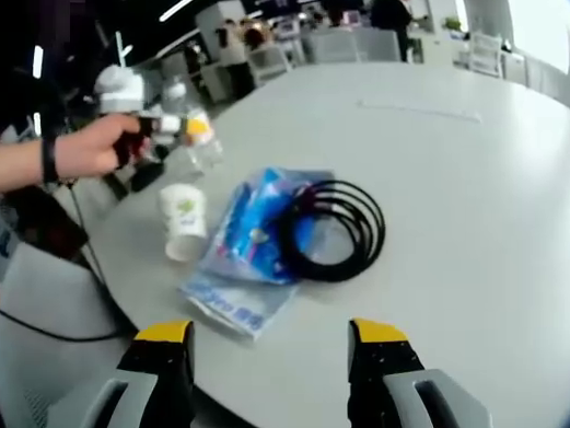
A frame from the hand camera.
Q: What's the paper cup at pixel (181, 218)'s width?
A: 5.0 cm
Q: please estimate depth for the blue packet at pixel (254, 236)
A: 24.1 cm
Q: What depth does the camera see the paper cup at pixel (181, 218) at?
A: 25.6 cm
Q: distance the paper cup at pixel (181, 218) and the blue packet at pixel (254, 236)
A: 8.9 cm
